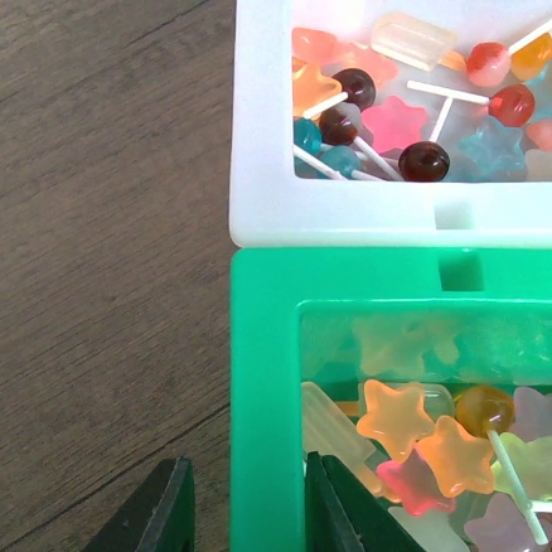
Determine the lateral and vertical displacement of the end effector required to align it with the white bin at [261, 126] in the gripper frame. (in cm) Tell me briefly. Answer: Move the gripper 0.2 cm right and 6.4 cm up.
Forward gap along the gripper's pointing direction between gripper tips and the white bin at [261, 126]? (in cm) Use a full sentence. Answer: Moving straight along its axis, the tool tip reaches the level of the white bin at [261, 126] after 2.1 cm.
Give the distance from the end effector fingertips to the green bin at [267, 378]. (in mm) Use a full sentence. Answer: The Euclidean distance from the gripper fingertips to the green bin at [267, 378] is 31 mm.
